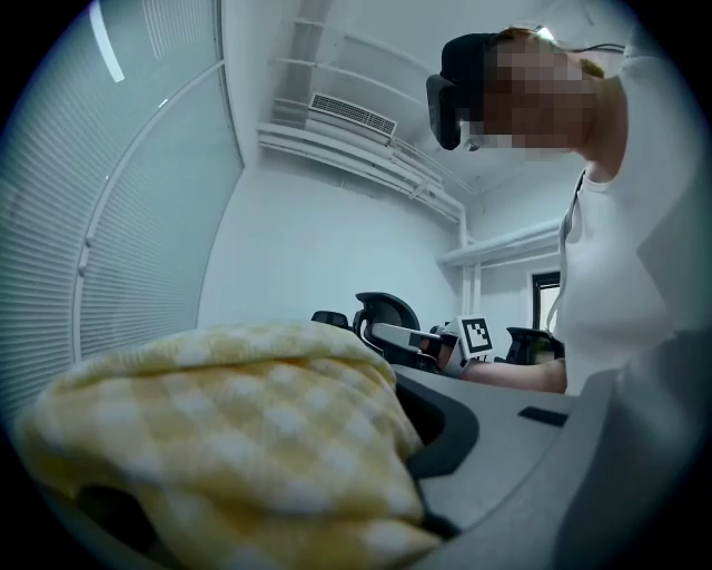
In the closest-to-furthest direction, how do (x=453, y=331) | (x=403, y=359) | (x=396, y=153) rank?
(x=453, y=331) < (x=403, y=359) < (x=396, y=153)

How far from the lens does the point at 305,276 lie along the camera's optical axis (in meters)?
1.715

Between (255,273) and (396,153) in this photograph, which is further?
(396,153)

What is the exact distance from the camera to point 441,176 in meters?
2.112

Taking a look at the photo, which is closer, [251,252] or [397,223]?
[251,252]

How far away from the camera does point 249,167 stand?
4.782 feet

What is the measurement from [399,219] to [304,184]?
4.555ft

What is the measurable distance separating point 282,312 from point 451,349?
1634 mm

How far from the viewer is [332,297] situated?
180.3 cm

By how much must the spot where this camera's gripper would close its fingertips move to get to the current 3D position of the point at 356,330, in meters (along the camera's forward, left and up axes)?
(0.412, 0.012, -0.095)

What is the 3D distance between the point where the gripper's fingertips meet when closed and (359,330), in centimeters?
41.8

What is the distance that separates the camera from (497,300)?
184.5 centimetres

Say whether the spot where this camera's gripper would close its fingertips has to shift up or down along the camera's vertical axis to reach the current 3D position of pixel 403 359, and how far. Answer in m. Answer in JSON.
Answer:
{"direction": "down", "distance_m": 0.072}

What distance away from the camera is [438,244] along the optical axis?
8.305 feet

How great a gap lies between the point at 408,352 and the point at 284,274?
5.361 feet

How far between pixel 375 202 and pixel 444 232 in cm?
134.3

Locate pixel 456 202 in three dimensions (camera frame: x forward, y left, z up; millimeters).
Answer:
(2079, -1424, 1177)

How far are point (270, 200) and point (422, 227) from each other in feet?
7.000

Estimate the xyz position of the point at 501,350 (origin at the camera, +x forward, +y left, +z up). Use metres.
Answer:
(1.656, -1.807, -0.841)

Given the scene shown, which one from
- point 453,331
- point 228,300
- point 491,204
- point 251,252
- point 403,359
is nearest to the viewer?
point 453,331

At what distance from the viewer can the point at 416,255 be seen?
2321 mm

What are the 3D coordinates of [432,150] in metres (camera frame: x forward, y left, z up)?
(1.783, -0.989, 1.769)

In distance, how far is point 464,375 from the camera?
197 millimetres

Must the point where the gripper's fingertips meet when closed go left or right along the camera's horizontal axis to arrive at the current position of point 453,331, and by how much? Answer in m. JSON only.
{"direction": "right", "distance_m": 0.137}

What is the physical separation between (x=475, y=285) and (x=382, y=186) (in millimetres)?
1971

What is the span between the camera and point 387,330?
0.807 feet

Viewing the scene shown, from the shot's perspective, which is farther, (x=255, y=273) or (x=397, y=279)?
(x=397, y=279)
